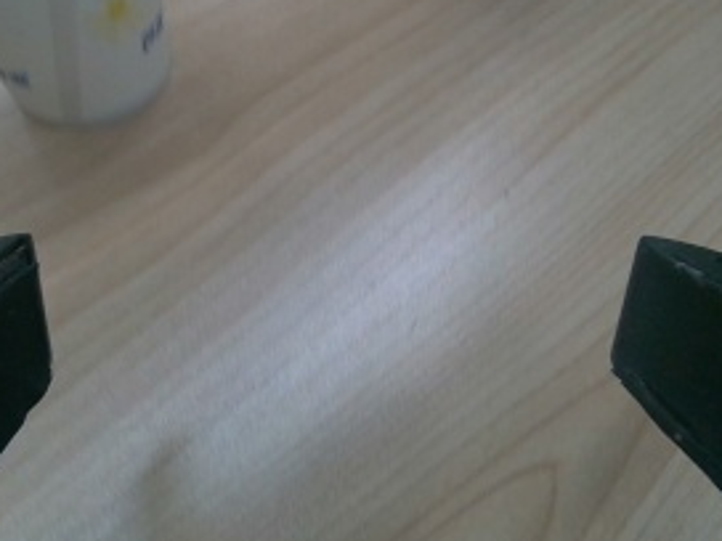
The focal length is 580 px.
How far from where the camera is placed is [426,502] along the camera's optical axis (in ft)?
0.398

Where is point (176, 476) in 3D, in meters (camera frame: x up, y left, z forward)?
(-0.044, 0.039, 0.119)

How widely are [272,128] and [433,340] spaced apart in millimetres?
81

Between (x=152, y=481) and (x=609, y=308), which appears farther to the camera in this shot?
(x=609, y=308)

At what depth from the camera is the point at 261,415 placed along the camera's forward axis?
0.418 ft

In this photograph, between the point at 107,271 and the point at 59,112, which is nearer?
the point at 107,271

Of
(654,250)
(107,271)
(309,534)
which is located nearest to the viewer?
(654,250)

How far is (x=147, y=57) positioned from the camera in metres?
0.163

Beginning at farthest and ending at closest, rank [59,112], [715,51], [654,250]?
[715,51] → [59,112] → [654,250]

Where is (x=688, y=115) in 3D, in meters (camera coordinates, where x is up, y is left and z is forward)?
(0.047, -0.098, 0.185)

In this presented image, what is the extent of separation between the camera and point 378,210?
15.9 centimetres

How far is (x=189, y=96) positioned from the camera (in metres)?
0.177

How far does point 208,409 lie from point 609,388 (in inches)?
3.57

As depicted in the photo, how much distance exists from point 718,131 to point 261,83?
13.9 centimetres

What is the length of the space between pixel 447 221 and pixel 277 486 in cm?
8.1

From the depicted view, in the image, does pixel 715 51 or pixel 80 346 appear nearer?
pixel 80 346

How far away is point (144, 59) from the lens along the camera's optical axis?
163mm

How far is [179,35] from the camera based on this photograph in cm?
19.2

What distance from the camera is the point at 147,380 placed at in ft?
0.424

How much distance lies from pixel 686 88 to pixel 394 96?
0.092 metres

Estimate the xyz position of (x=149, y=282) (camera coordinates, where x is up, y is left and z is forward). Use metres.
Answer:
(-0.003, 0.054, 0.142)

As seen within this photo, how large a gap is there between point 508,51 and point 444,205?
7.0cm

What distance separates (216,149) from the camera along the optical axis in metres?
0.167
